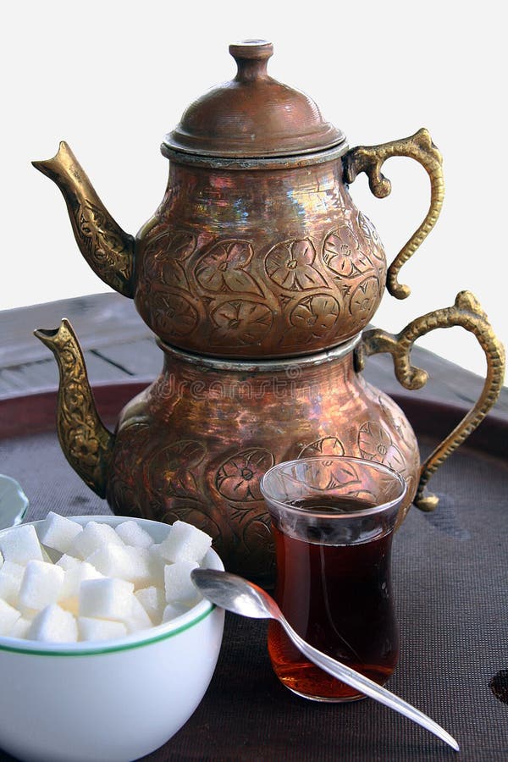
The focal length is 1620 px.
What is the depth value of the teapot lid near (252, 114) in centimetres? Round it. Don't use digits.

Sixty-nine centimetres.

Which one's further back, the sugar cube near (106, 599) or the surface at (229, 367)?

The surface at (229, 367).

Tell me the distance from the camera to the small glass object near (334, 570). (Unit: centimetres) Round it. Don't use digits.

Sixty-four centimetres.

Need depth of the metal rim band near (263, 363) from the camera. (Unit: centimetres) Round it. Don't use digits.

Seventy centimetres.

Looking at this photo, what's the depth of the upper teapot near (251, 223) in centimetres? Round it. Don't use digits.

Sixty-nine centimetres.

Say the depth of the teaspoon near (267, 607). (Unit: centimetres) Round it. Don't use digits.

Sixty-three centimetres.

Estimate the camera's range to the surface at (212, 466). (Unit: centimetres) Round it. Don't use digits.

Seventy centimetres.

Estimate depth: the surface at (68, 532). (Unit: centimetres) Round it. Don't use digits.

Sixty-six centimetres.

